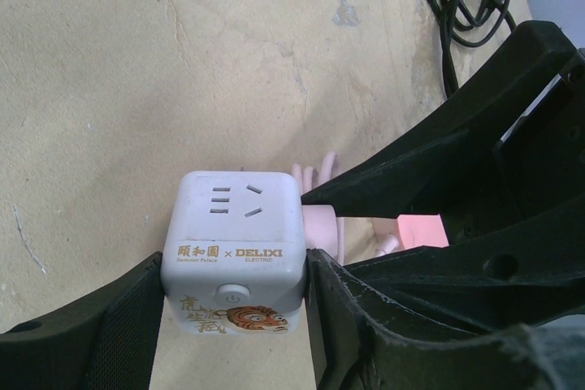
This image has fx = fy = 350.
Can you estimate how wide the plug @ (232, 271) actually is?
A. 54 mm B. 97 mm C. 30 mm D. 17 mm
A. 54 mm
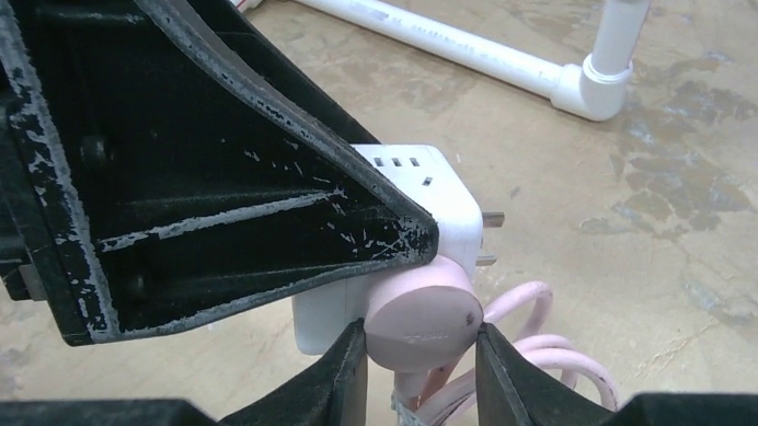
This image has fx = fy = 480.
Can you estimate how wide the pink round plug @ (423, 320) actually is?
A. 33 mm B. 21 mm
A. 33 mm
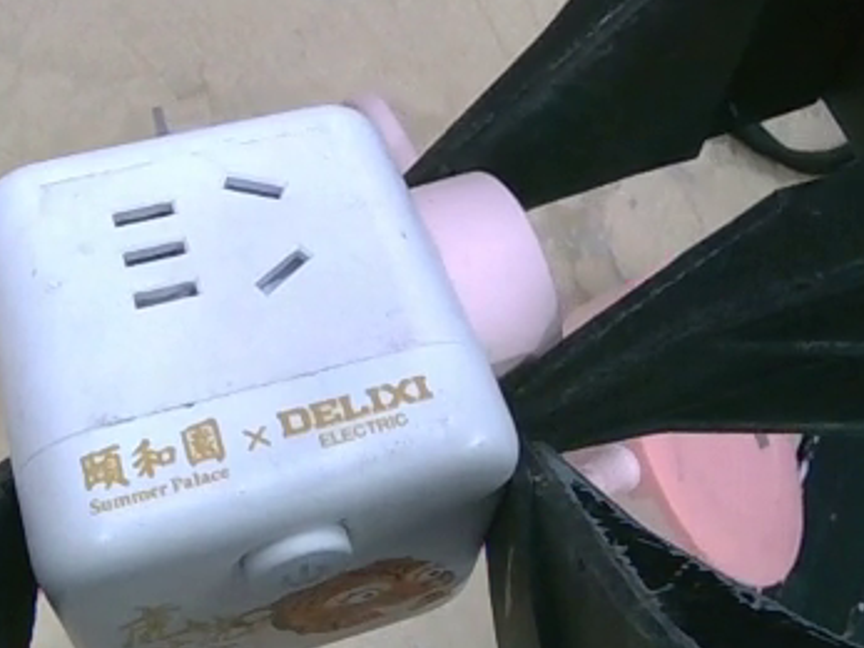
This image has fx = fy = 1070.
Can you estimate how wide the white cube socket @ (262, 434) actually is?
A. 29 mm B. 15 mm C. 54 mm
C. 54 mm
